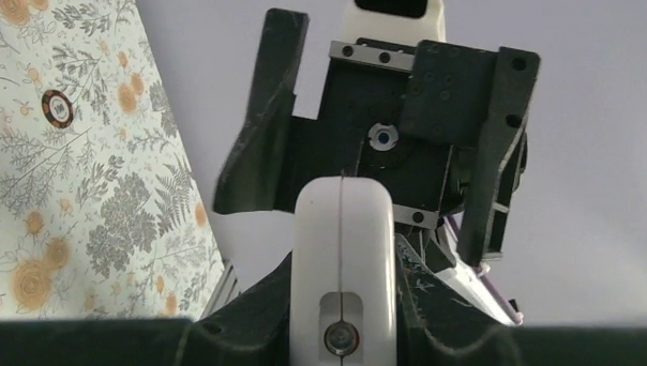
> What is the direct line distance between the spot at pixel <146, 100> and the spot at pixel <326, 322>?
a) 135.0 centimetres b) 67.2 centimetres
b
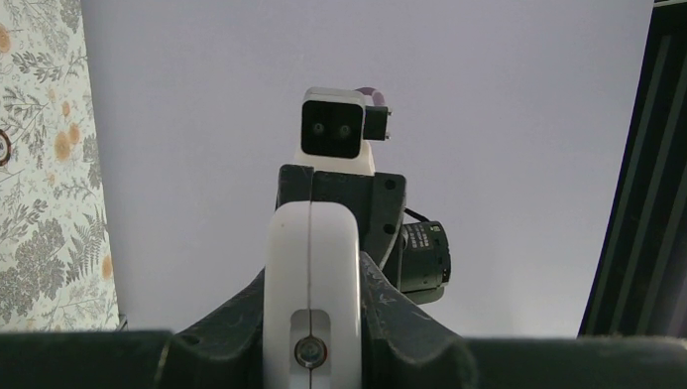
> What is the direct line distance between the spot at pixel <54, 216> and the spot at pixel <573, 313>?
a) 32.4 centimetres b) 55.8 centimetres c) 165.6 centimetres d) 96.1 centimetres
d
